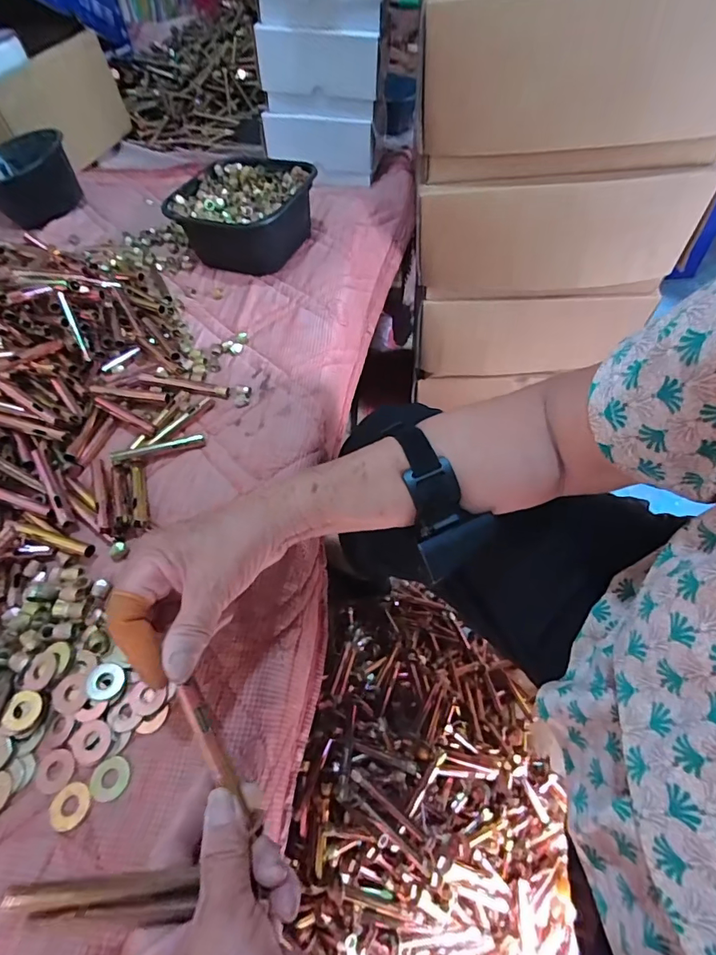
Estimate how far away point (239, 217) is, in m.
0.582
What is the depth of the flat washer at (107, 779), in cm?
28.7
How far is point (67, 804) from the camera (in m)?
0.277
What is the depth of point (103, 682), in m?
0.310
